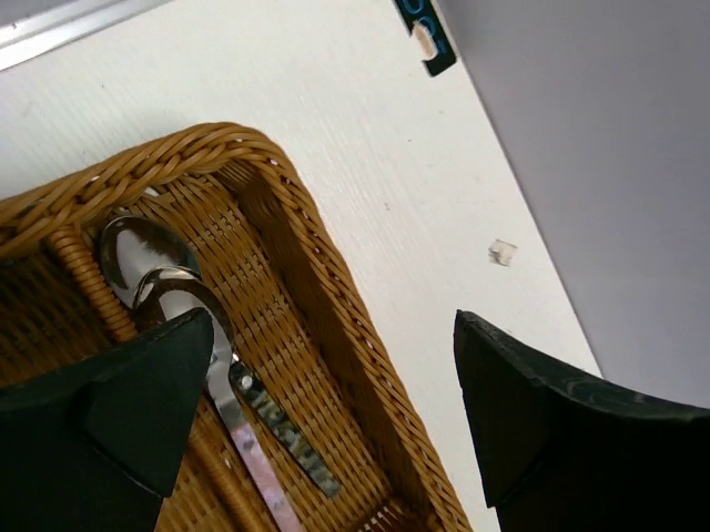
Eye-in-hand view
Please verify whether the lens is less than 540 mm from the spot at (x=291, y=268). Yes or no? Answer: Yes
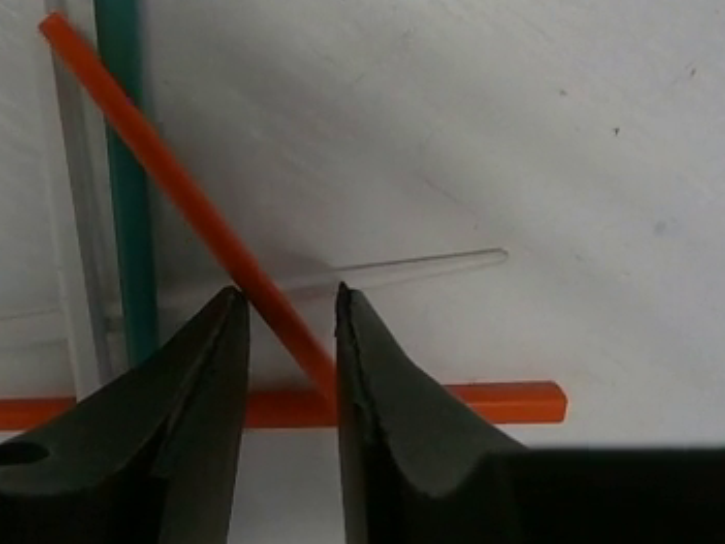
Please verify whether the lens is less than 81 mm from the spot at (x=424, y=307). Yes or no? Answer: No
